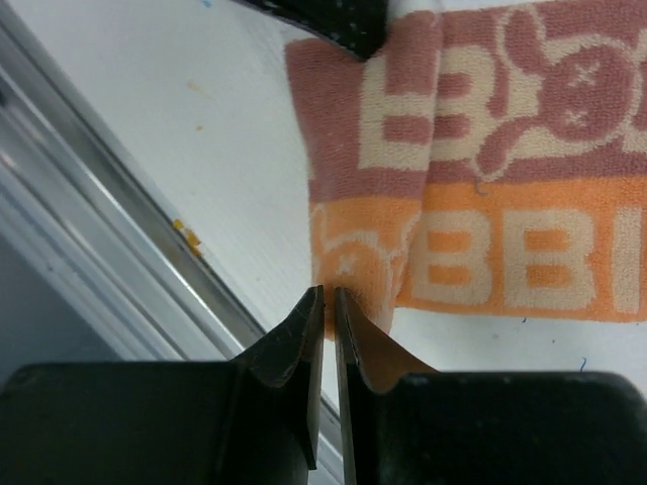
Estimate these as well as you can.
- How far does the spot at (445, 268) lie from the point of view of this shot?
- around 17.2 cm
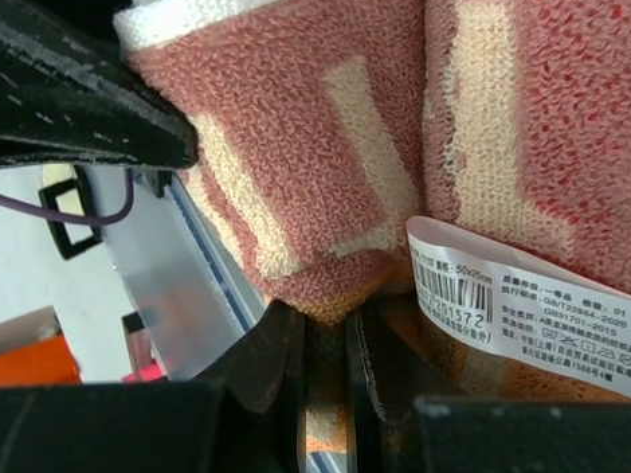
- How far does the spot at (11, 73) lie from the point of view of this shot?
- around 9.2 cm
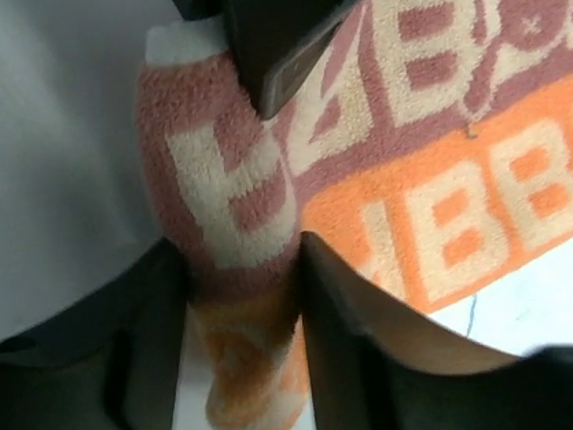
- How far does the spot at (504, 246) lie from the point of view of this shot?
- around 20.4 cm
